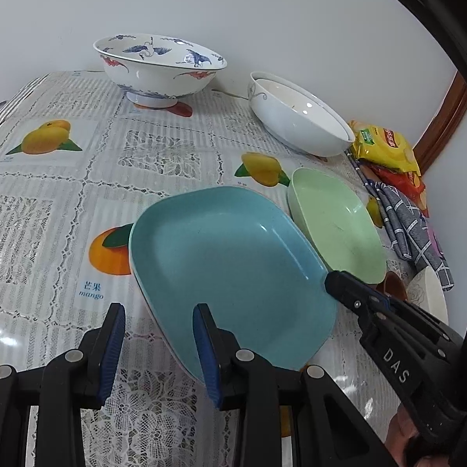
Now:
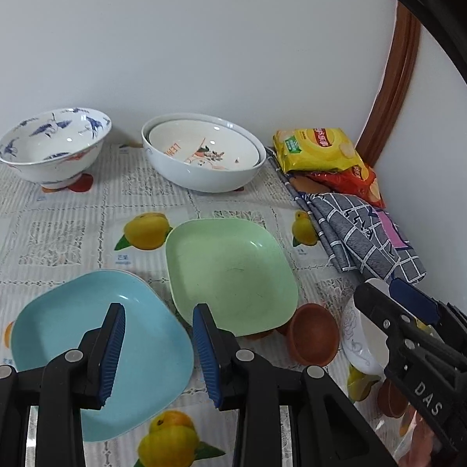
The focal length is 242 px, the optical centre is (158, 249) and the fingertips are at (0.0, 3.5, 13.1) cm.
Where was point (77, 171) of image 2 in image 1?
[187, 92]
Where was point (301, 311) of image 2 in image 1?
[389, 276]
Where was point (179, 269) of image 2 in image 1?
[301, 211]
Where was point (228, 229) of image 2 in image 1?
[331, 189]
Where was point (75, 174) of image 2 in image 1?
[180, 95]
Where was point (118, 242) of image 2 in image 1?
[238, 169]
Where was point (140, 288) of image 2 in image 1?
[279, 218]
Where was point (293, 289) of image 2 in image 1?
[382, 255]
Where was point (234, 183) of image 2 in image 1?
[329, 150]
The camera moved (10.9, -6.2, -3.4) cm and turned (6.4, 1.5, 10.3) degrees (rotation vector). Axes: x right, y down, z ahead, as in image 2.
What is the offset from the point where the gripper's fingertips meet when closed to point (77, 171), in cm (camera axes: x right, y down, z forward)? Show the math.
In image 1: (187, 92)
Lens distortion: too large to triangulate
Depth by eye ≈ 30.5 cm
Right of the camera ≈ -11.1 cm
Down from the camera ≈ -10.8 cm
From the fingertips = (right, down, depth) − fingertips = (-11.1, -10.8, 30.5) − (0.0, 3.5, 13.1) = (-11.1, -14.3, 17.4) cm
Is that point where the fingertips would close? no
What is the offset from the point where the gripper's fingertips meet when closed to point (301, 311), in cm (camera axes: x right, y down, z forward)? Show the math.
In image 1: (389, 276)
Lens distortion: too large to triangulate
Depth by eye ≈ 21.5 cm
Right of the camera ≈ 15.0 cm
Down from the camera ≈ 6.5 cm
From the fingertips = (right, down, depth) − fingertips = (15.0, 6.5, 21.5) − (0.0, 3.5, 13.1) = (15.0, 3.0, 8.4) cm
Is that point where the fingertips would close? no
